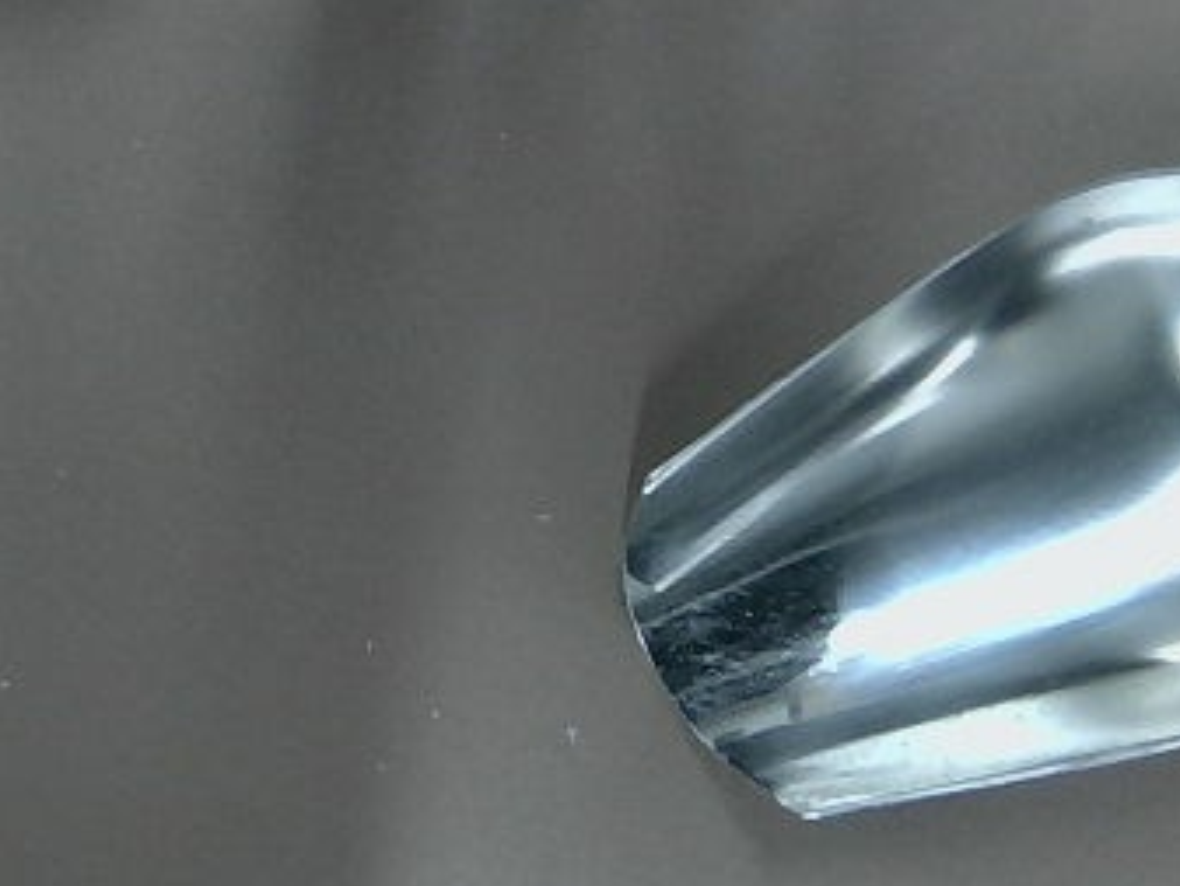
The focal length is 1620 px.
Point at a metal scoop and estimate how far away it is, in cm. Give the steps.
Location: (1083, 488)
Edges: (1009, 227), (1122, 761)
Span in the image = sqrt((1122 - 1009)^2 + (761 - 227)^2) = 546 px
Physical span: about 9.9 cm
Distance from the camera = focal length * physical span / span in the image = 1620 * 9.9 / 546 = 29.4 cm
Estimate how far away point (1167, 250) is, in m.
0.284
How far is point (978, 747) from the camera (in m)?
0.300
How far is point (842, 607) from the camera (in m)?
0.303
